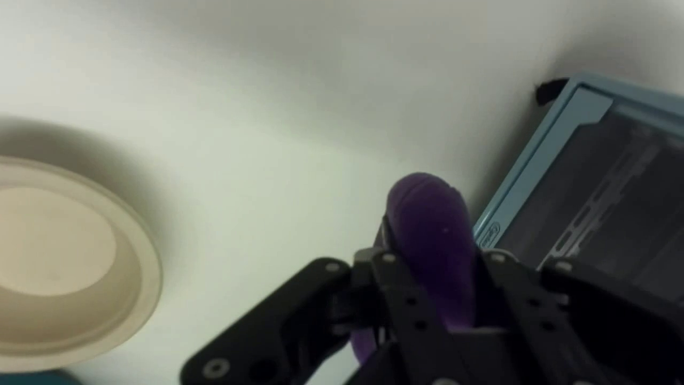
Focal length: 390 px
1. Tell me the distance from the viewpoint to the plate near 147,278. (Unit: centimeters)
25.9 centimeters.
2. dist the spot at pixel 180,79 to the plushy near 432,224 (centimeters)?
18.6 centimeters.
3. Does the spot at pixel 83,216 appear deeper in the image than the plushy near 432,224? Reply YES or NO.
YES.
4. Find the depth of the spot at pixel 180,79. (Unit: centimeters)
24.2 centimeters.
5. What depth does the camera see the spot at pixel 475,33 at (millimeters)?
277 millimeters.
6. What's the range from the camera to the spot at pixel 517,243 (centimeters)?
29.5 centimeters.
